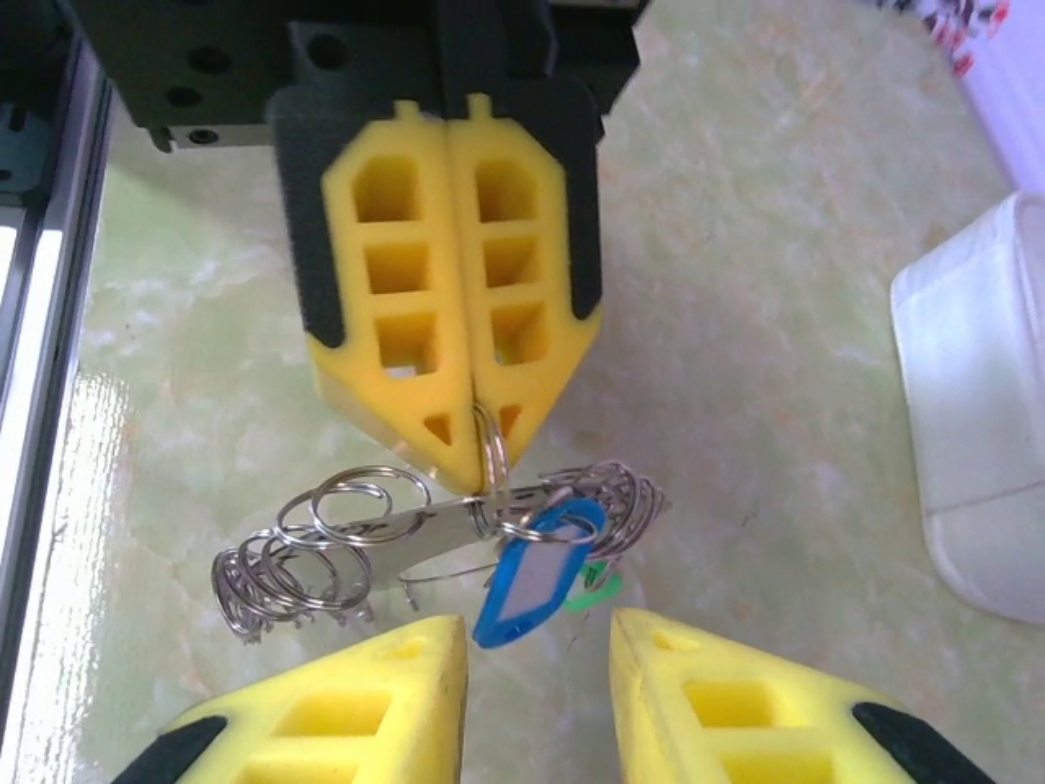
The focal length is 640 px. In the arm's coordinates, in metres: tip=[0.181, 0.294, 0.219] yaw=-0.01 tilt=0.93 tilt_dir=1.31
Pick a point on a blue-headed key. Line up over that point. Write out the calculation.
Blue-headed key: at (538, 575)
Spot straight below the gripper: (490, 655)
Error right in the picture ~ 0.008 m
Error up in the picture ~ 0.013 m
Picture right, in the arm's axes = (cos(yaw), sin(yaw)) = (cos(-0.01), sin(-0.01)) = (1.000, -0.010)
Picture up, in the arm's axes = (-sin(yaw), cos(yaw)) = (0.010, 1.000)
Move = error right * picture right + error up * picture up = 0.008 * (1.000, -0.010) + 0.013 * (0.010, 1.000) = (0.008, 0.013) m
Target = tip + move = (0.181, 0.294) + (0.008, 0.013) = (0.189, 0.307) m
Distance to move = sqrt(0.008**2 + 0.013**2) = 0.015 m
Lined up before moving (within 0.02 m)? 0.015 < 0.02, so yes
